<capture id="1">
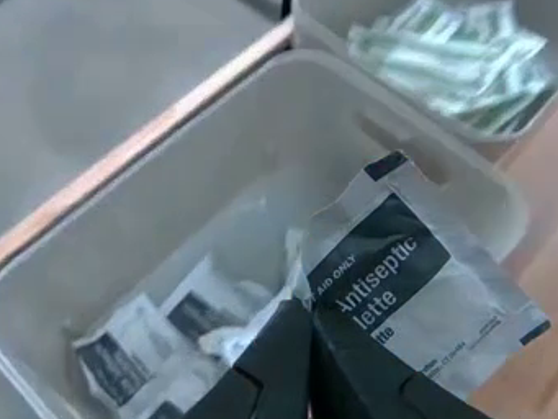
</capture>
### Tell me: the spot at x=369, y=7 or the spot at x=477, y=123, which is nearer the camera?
The spot at x=477, y=123 is in front.

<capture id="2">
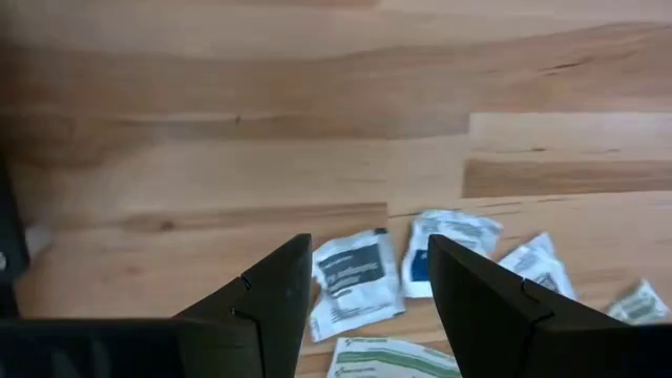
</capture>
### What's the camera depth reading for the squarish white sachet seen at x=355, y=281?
Estimated at 17.8 centimeters.

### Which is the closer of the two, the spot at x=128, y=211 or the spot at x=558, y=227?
Going with the spot at x=128, y=211.

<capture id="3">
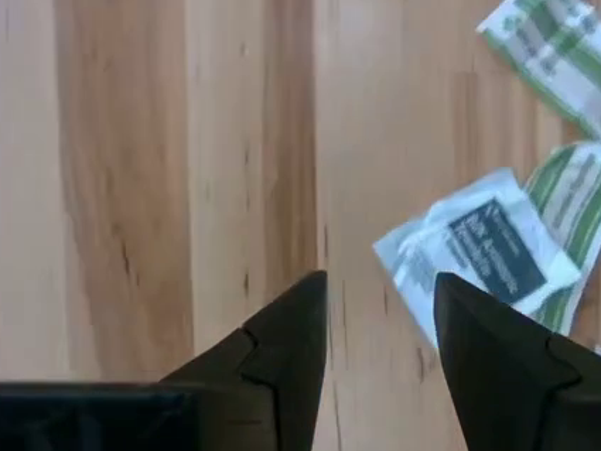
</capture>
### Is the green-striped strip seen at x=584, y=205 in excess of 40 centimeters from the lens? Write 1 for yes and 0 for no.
0

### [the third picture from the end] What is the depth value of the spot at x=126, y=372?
The spot at x=126, y=372 sits about 24.6 centimeters away.

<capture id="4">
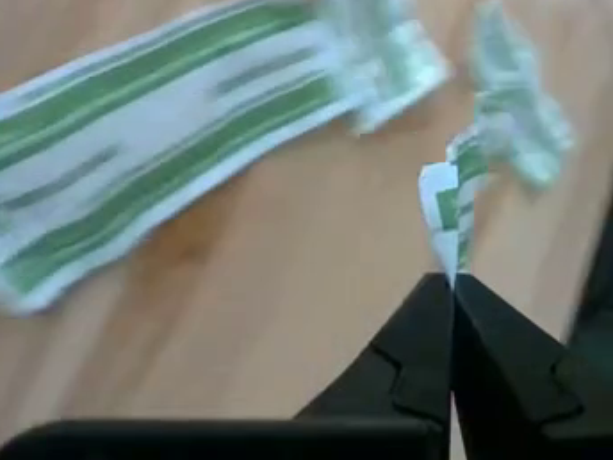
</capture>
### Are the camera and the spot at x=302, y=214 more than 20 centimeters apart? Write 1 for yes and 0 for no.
0

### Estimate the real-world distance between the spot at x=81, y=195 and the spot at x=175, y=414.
The distance is about 5.1 centimeters.

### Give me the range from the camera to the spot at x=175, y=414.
Roughly 12.7 centimeters from the viewpoint.

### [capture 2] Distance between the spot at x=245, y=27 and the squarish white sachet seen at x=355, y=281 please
Best guess: 13.0 centimeters.

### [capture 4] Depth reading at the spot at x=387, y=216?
15.9 centimeters.

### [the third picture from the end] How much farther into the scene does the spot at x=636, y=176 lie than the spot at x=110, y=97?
The gap is 4.7 centimeters.

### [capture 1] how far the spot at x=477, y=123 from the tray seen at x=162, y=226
Around 17.8 centimeters.

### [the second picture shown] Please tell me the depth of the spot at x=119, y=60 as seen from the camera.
Around 13.7 centimeters.

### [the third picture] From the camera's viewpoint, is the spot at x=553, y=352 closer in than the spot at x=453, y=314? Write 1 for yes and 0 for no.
1

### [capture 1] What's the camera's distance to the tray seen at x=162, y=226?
Looks like 26.6 centimeters.

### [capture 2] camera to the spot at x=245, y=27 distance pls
Estimated at 14.1 centimeters.

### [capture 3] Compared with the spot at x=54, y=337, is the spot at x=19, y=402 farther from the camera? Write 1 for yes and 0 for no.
0

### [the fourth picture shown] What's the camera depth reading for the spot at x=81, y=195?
Around 10.4 centimeters.

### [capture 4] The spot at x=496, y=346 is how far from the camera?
It's 7.1 centimeters away.

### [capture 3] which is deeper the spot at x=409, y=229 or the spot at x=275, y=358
The spot at x=409, y=229 sits farther back.

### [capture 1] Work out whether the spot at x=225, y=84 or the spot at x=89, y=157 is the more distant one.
The spot at x=89, y=157, by depth.

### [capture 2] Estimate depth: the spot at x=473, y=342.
I'd estimate 7.4 centimeters.

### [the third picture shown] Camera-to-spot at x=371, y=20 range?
15.6 centimeters or so.

